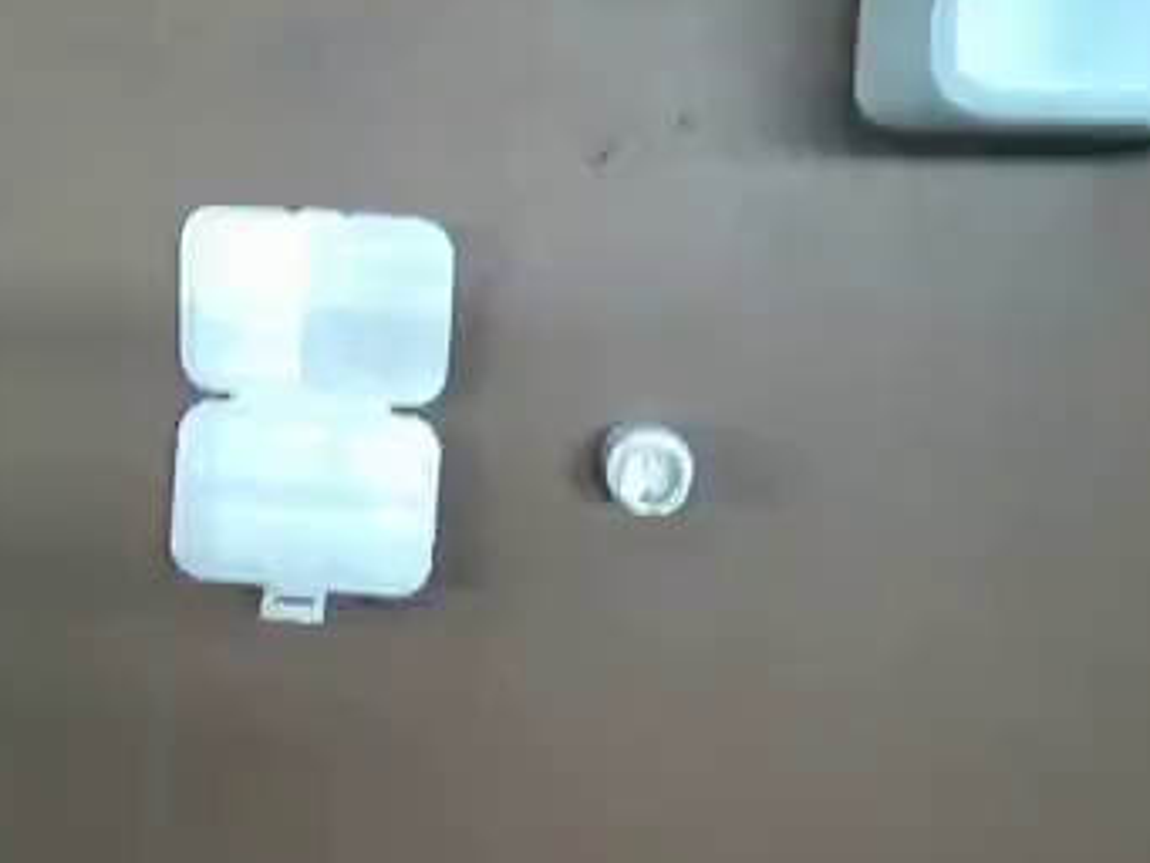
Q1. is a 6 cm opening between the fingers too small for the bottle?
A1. no

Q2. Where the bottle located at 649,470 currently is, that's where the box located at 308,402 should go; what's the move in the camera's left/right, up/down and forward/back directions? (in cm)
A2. 13.4 cm to the right, 2.9 cm down, 3.2 cm back

